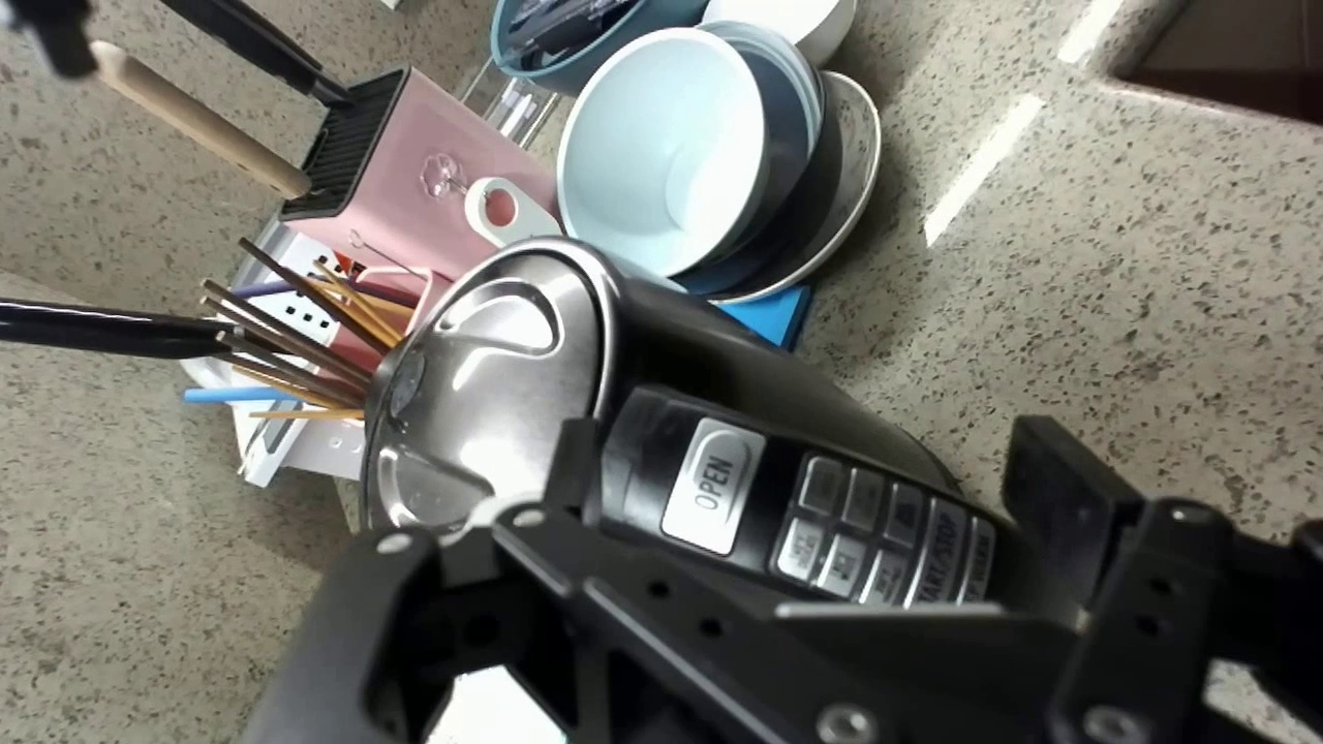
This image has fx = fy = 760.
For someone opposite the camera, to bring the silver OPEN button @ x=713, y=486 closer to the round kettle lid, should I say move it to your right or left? right
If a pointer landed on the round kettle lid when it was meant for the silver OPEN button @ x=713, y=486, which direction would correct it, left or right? right
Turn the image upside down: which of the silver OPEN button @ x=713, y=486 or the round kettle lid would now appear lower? the round kettle lid
